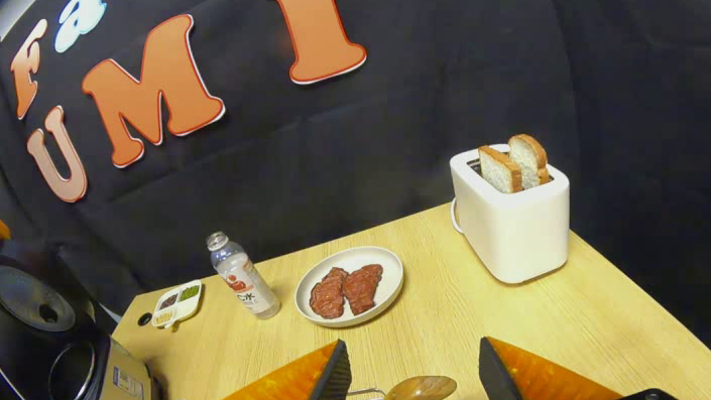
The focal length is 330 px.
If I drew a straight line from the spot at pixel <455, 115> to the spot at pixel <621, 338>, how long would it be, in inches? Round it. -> 23 in.
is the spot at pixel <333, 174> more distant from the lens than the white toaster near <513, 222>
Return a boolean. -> True
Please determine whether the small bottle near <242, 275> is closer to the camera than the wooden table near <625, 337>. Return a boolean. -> False
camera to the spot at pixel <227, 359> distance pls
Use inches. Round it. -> 19 in.
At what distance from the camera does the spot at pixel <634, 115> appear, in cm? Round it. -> 47 cm.
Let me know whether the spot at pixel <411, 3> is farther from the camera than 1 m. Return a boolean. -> False
